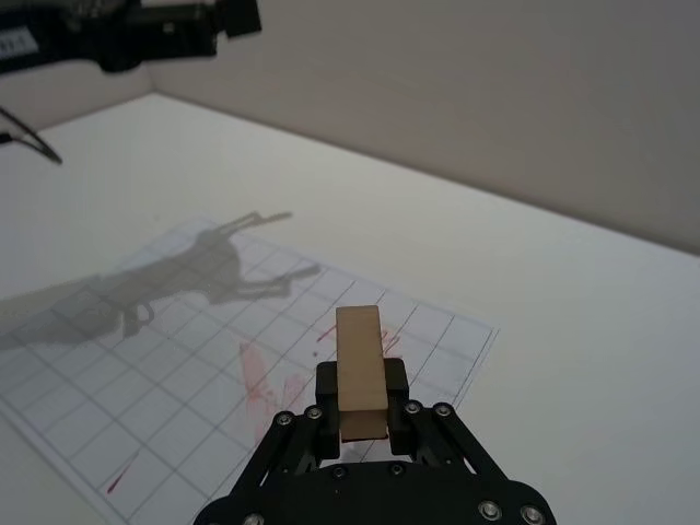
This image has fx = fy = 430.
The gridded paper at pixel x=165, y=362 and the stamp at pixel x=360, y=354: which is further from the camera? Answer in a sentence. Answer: The gridded paper is deeper.
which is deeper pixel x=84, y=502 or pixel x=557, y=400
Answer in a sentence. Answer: Pixel x=557, y=400 is the more distant one.
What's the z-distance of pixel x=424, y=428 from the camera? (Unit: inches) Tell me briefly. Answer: Looks like 5.5 inches.
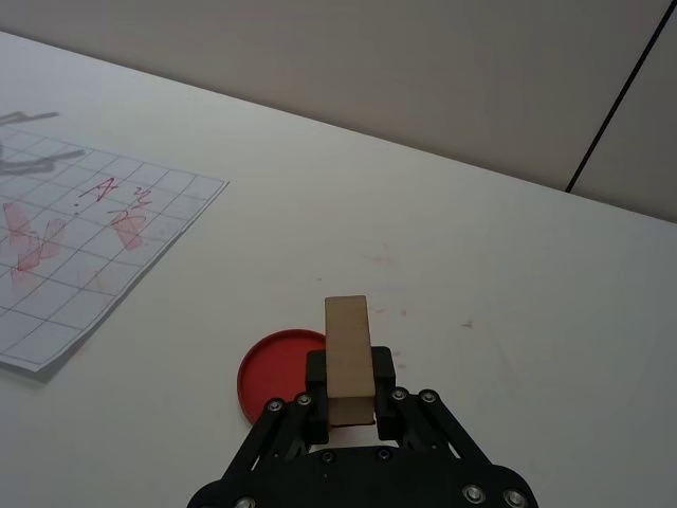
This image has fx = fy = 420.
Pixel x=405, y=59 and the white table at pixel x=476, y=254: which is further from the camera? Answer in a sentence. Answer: Pixel x=405, y=59 is deeper.
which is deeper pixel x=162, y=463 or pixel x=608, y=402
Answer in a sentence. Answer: Pixel x=608, y=402 is the more distant one.
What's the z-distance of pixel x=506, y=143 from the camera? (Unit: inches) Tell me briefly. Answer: Looks like 17.0 inches.
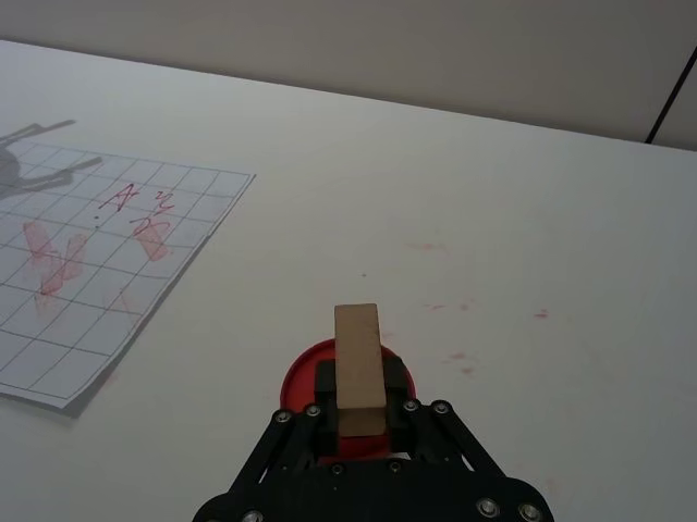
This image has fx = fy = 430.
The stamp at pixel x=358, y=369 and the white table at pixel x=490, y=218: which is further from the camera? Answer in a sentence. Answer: The white table is deeper.
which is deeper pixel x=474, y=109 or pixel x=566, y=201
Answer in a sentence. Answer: Pixel x=474, y=109 is the more distant one.
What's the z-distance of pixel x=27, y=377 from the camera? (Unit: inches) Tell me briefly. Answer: Looks like 8.8 inches.
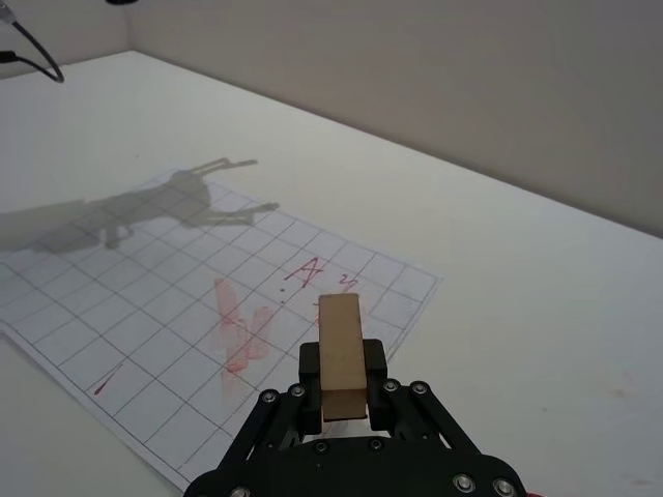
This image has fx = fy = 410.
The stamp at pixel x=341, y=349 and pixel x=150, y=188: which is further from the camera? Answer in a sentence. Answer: Pixel x=150, y=188 is deeper.
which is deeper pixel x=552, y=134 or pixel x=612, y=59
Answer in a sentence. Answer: Pixel x=552, y=134 is the more distant one.
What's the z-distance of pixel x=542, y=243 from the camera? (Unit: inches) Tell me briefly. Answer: Looks like 13.7 inches.
